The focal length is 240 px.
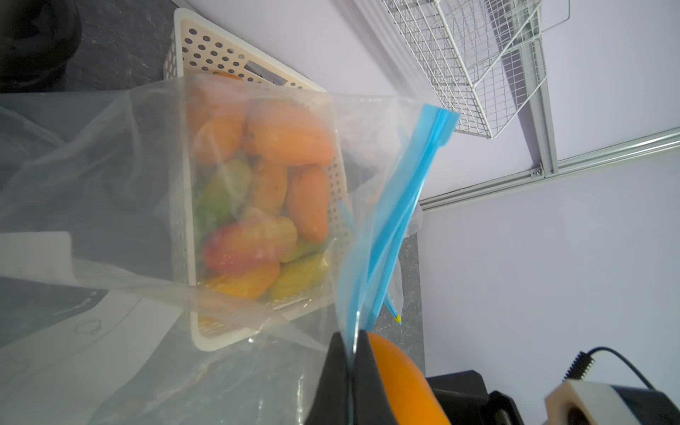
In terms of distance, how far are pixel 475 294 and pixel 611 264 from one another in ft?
0.999

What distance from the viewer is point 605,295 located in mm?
550

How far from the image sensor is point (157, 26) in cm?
32.2

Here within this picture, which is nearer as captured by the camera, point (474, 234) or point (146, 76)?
point (146, 76)

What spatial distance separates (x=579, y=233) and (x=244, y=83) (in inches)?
32.45

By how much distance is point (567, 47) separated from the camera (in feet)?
1.320

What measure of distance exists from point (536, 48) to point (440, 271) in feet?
1.919

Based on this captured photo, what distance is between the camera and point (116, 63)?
0.910 ft

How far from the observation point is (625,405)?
0.314 ft

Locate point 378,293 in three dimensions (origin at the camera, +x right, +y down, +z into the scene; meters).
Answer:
(0.017, 0.037, 0.112)

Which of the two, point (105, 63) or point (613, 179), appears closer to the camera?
point (105, 63)

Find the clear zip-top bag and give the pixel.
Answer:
(110, 165)

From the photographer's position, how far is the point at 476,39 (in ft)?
1.295

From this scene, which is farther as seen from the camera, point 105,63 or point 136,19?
point 136,19

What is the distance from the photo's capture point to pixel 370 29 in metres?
0.405

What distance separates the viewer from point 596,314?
547mm

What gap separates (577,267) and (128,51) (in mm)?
953

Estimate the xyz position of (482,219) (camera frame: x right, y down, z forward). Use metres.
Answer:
(0.446, 0.028, 0.763)
